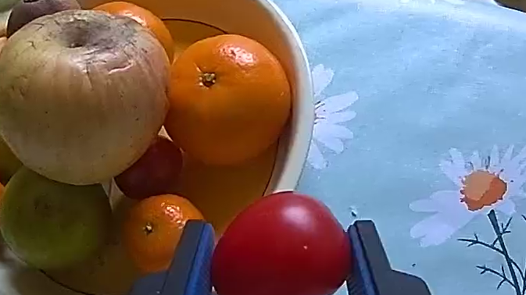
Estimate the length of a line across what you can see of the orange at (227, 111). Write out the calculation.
Actual size ≈ 5.7 cm
Edges: (222, 165), (236, 35)
Size in pixels = √((236 - 222)² + (165 - 35)²) = 131 px
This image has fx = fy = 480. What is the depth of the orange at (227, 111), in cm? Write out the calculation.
Distance = focal length · actual size / size in pixels = 480 · 5.7 / 131 = 20.9 cm
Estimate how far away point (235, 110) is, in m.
0.195
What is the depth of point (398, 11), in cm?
26.5
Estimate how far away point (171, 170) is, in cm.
21.3
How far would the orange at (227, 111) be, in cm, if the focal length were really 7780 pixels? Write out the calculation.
Distance = focal length · actual size / size in pixels = 7780 · 5.7 / 131 = 338.5 cm
